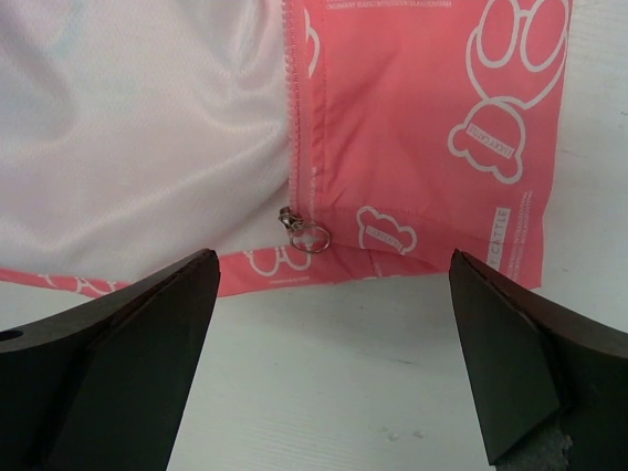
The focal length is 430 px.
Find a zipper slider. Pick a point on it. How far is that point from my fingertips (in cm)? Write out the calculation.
Where the fingertips would meet: at (333, 260), depth ≈ 14.9 cm
Zipper slider: at (311, 238), depth ≈ 22.4 cm
Forward = object depth − fingertip depth = 22.4 − 14.9 = 7.5 cm
Right of the fingertips ≈ -1.5 cm
Down from the fingertips ≈ -0.3 cm
Distance = √(forward² + right² + down²) = √(7.5² + (-1.5)² + (-0.3)²) = 7.7 cm
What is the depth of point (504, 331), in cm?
9.8
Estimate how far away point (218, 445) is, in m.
0.290
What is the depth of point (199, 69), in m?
0.209
